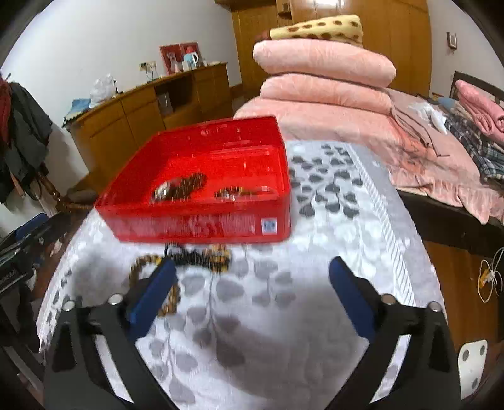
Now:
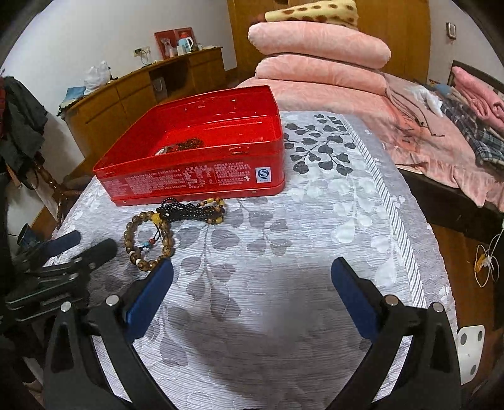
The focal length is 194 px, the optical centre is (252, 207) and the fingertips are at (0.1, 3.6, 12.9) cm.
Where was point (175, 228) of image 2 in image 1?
[180, 274]
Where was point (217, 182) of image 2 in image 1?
[222, 230]
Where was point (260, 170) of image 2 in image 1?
[265, 221]
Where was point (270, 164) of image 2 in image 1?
[276, 215]
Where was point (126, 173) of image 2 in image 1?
[129, 215]
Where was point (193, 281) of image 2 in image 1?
[200, 331]
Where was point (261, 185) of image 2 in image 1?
[267, 235]
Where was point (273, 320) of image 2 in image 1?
[276, 366]
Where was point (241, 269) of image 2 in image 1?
[246, 320]
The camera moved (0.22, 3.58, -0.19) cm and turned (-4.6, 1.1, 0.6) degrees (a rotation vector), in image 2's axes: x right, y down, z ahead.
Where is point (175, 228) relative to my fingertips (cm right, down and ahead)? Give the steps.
Match in image 1: (180, 274)
Lens distortion: too large to triangulate
Depth by eye ≈ 20.0 cm
Right of the camera ≈ -8.4 cm
Down from the camera ≈ 2.4 cm
From the fingertips = (right, down, depth) - fingertips = (-8.4, 2.4, 20.0) - (0.1, 3.6, 12.9) = (-8.5, -1.2, 7.1) cm
Between the fingers? no
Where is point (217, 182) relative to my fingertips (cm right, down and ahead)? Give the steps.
Match in image 1: (222, 230)
Lens distortion: small
Without the rotation = (222, 230) rotated by (4.6, -1.1, -0.6) degrees = (219, 215)
Parallax in y = 215 - 182 = 33 px
Pixels from centre = 215 - 207 = 8 px
Depth = (focal length * move down - pixels from centre * move ahead) / parallax = (194 * 3.58 - 8 * (-0.19)) / 33 = (694.52 - (-1.52)) / 33 = 696.04 / 33 = 21.1 cm
Right of the camera = (x - centre x) * depth / focal length = (217 - 252) * 21.1 / 194 = -3.8 cm
Down from the camera = (y - centre y) * depth / focal length = (182 - 207) * 21.1 / 194 = -2.7 cm
From the fingertips = (right, down, depth) - fingertips = (-3.8, -2.7, 21.1) - (0.1, 3.6, 12.9) = (-3.9, -6.3, 8.2) cm
Between the fingers? no
